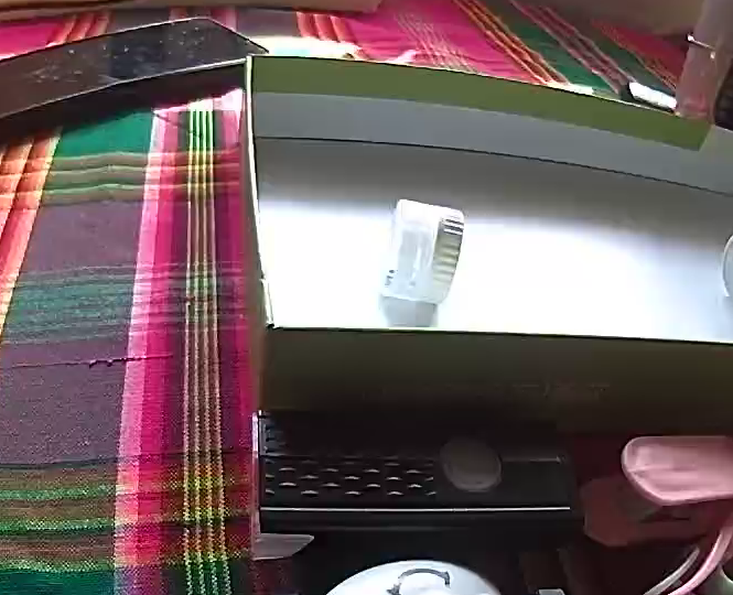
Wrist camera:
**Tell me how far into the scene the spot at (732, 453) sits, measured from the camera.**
Somewhere near 0.145 meters.

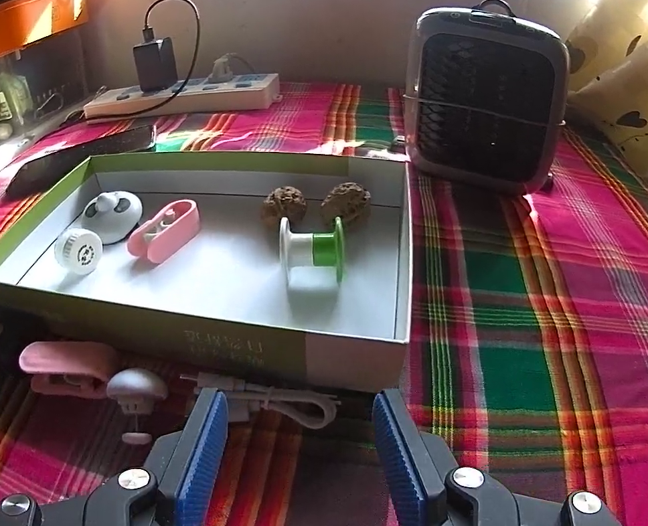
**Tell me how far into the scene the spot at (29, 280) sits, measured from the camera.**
Somewhere near 0.219 meters.

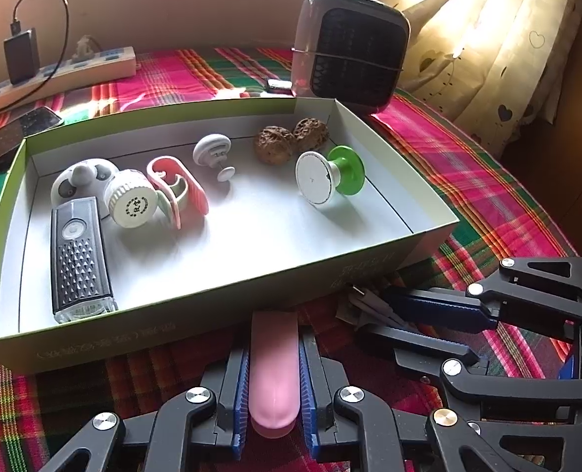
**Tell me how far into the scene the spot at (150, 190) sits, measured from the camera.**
Somewhere near 0.142 meters.

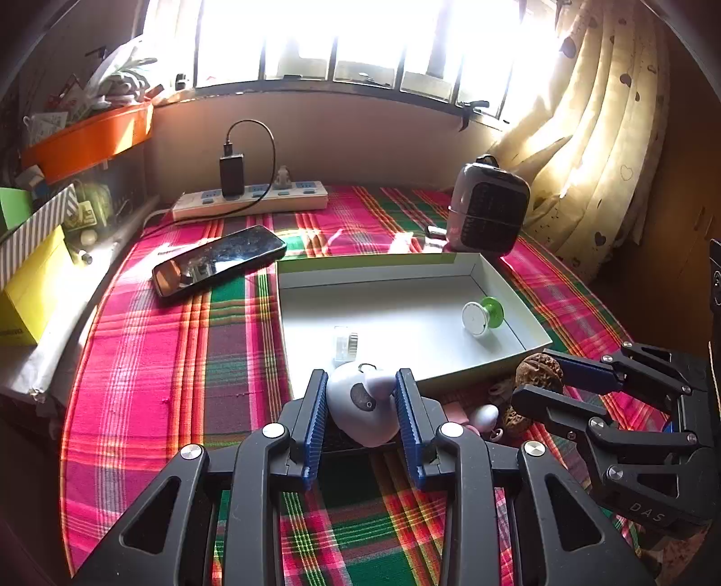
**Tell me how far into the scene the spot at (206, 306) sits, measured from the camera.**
Somewhere near 0.244 meters.

